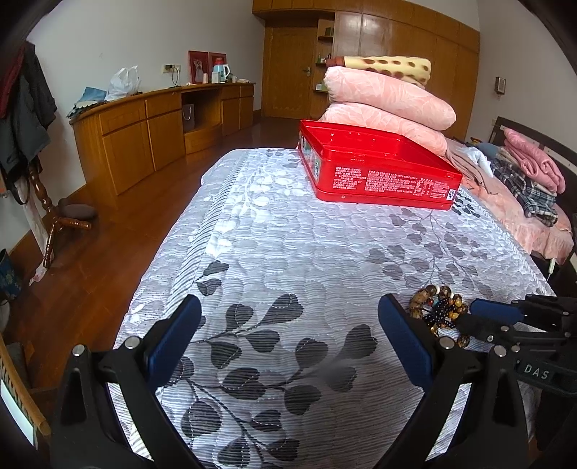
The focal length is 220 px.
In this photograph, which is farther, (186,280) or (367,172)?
(367,172)

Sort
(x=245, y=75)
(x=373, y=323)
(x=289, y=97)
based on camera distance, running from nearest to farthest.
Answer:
(x=373, y=323) → (x=245, y=75) → (x=289, y=97)

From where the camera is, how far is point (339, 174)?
0.259 meters

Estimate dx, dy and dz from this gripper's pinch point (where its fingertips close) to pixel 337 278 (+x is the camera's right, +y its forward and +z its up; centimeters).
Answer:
(4.0, 5.2, 0.0)

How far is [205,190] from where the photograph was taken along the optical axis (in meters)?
0.291

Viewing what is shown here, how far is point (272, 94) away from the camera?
3498 millimetres

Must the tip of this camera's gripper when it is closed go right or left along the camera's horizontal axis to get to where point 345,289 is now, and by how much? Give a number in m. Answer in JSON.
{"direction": "right", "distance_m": 0.045}

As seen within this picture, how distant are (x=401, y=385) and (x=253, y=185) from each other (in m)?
0.287

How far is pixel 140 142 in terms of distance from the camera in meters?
1.151

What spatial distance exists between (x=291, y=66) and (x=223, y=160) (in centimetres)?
394.1

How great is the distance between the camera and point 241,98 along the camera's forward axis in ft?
7.292

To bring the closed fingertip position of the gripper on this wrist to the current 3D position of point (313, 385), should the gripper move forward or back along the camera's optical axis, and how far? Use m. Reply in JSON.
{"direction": "back", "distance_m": 0.019}

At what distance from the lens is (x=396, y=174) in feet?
0.859

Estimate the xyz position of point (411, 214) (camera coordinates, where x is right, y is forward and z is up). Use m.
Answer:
(0.172, 0.280, 0.033)

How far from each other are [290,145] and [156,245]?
1.685 m

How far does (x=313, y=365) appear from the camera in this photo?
12.3 centimetres

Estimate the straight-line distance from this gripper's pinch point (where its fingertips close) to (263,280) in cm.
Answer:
5.1

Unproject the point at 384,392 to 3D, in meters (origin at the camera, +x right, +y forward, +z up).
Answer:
(0.059, 0.106, -0.099)

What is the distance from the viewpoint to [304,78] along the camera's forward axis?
3145 mm

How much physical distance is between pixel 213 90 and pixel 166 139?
0.871 meters

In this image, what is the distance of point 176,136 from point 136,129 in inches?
16.58

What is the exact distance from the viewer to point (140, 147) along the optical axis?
45.96 inches

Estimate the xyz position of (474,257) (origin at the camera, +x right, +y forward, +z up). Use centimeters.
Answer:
(23.9, 21.5, -2.7)

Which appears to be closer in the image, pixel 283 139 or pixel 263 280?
pixel 263 280

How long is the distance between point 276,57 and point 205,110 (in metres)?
2.304

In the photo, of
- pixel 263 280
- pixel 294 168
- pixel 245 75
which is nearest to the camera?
pixel 263 280

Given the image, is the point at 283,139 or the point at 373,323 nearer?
the point at 373,323
